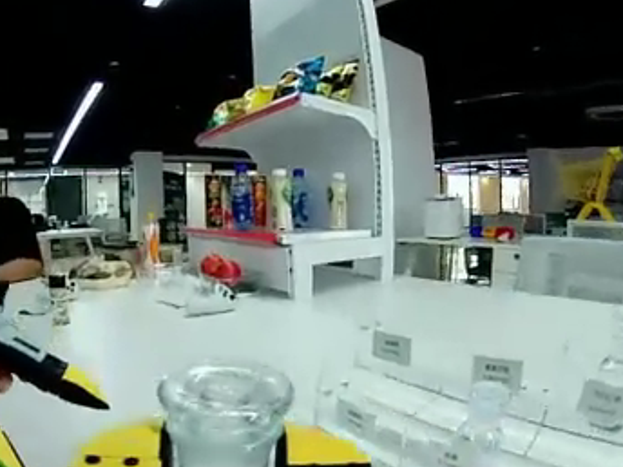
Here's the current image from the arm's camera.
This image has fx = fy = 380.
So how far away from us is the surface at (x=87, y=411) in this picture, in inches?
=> Around 14.3 in.
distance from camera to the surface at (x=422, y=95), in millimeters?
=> 3526 mm from the camera.
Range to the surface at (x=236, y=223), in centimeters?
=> About 121.6 cm.
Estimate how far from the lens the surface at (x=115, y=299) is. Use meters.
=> I'd estimate 0.937 m.
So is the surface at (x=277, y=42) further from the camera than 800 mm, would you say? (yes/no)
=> yes
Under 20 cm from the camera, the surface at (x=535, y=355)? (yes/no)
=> no
